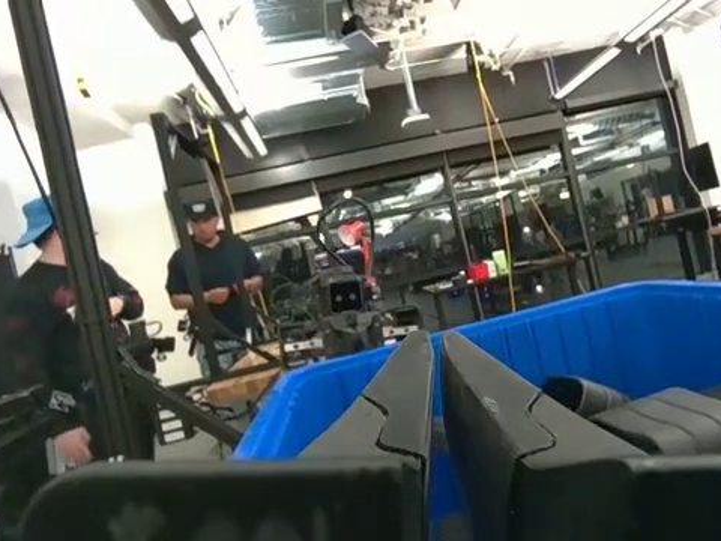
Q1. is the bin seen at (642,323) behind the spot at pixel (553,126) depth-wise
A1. No.

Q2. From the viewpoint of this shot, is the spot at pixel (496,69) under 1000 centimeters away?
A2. Yes.

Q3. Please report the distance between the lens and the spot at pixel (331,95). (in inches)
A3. 160.6 inches.

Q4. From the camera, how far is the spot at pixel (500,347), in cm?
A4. 53.8 centimeters.

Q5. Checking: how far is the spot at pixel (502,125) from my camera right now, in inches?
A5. 187.9 inches.

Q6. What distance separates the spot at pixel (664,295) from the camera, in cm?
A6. 50.4 centimeters.

